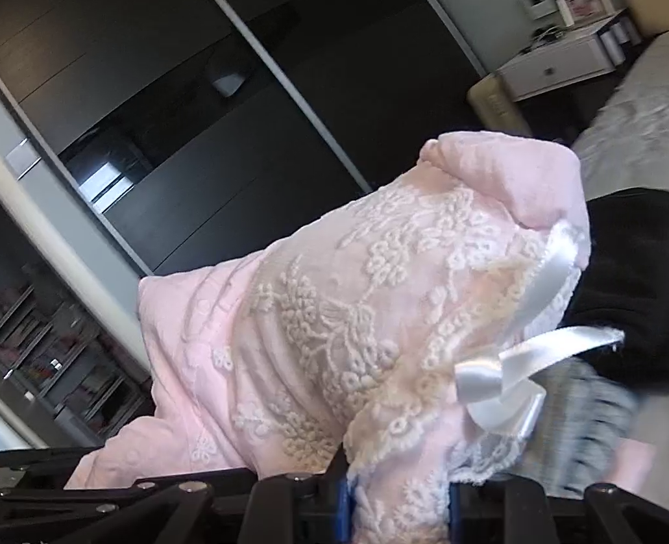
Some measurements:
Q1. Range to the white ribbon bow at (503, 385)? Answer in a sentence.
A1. The white ribbon bow at (503, 385) has a depth from the camera of 0.11 meters.

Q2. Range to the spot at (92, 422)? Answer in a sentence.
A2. The spot at (92, 422) has a depth from the camera of 3.61 meters.

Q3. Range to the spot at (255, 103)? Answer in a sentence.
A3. The spot at (255, 103) has a depth from the camera of 1.63 meters.

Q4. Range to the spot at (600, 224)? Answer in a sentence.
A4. The spot at (600, 224) has a depth from the camera of 0.49 meters.

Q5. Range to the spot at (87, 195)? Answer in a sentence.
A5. The spot at (87, 195) has a depth from the camera of 1.35 meters.

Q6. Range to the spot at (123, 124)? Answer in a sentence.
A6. The spot at (123, 124) has a depth from the camera of 1.42 meters.

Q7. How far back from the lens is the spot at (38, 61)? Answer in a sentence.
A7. The image puts the spot at (38, 61) at a depth of 1.29 meters.

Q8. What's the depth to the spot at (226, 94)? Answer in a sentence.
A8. The camera is separated from the spot at (226, 94) by 1.58 meters.

